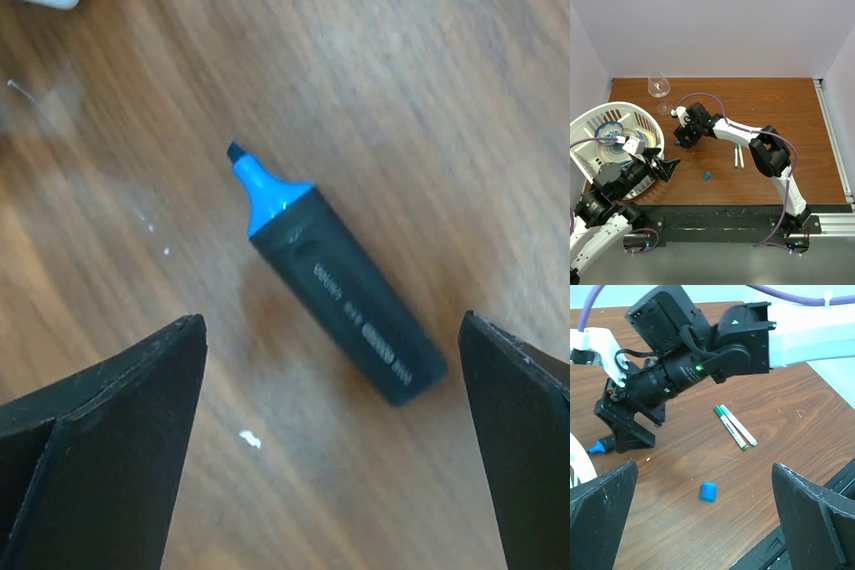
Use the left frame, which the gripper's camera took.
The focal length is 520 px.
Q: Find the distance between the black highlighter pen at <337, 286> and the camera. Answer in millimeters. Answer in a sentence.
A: Its depth is about 161 millimeters.
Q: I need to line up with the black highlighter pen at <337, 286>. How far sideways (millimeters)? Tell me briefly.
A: About 2 millimeters right.
